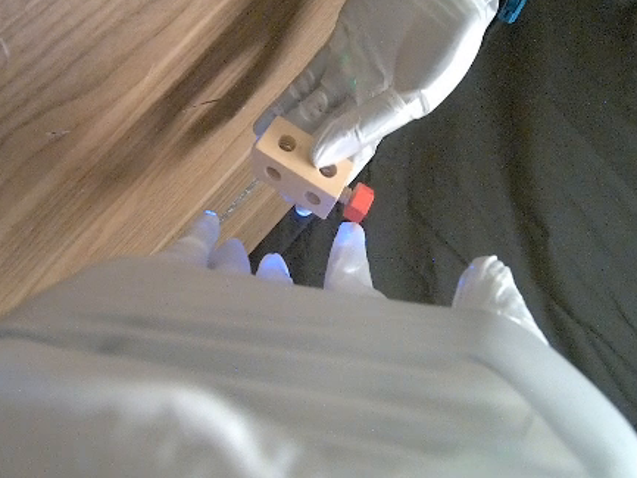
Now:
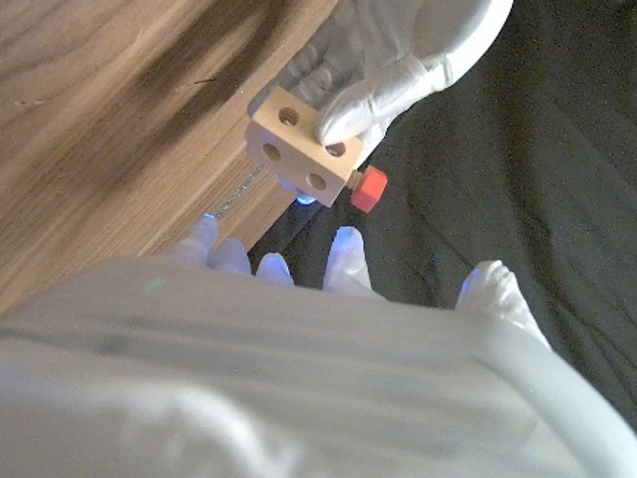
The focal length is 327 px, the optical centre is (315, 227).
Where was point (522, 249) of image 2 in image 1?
[521, 251]
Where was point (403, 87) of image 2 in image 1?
[385, 118]
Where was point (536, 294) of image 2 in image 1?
[533, 296]
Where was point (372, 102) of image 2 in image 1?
[358, 131]
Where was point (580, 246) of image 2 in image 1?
[578, 247]
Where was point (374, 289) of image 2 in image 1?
[375, 287]
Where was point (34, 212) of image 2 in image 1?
[60, 222]
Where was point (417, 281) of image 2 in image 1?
[416, 281]
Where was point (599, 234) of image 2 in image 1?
[597, 236]
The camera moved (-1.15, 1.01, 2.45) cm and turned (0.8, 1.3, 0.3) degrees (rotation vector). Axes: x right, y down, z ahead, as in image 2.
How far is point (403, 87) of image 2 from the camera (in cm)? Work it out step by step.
Same point in image 1: (385, 118)
Lens distortion: small, but non-square pixels can throw off triangulation
Depth by eye ≈ 19.1 cm
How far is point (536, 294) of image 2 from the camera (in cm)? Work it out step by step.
Same point in image 1: (533, 296)
Lens distortion: small
Corrected for the turn = (533, 296) rotated by (-0.8, -1.3, -0.3) degrees = (523, 299)
Shift in x = 523 − 536 = -13 px
Pixels from centre = 523 − 315 = 208 px
Depth = (focal length × move right − pixels from centre × move ahead) ÷ shift = (327 × (-1.15) − 208 × 2.45) ÷ (-13) = (-376.05 − 509.6) ÷ (-13) = -885.65 ÷ (-13) = 68.1 cm
